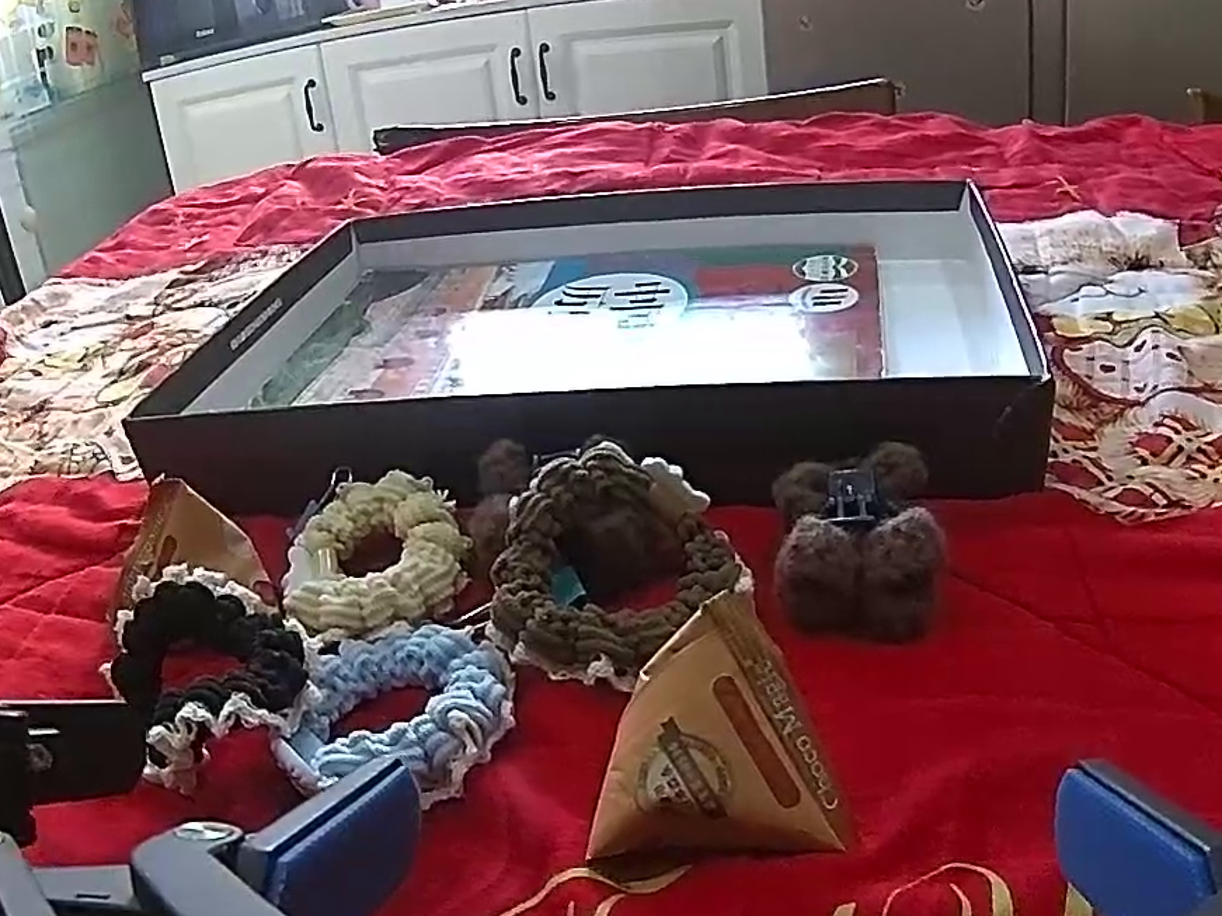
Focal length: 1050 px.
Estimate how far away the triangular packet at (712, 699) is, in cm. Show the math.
True size ≈ 5.2 cm
Edge pixels: (708, 602), (719, 851)
Size in the image = √((719 - 708)² + (851 - 602)²) = 249 px
Distance from the camera = focal length × true size / size in the image = 1050 × 5.2 / 249 = 21.9 cm
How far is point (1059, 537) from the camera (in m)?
0.30
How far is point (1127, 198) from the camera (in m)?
0.55
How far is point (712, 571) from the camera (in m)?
0.28
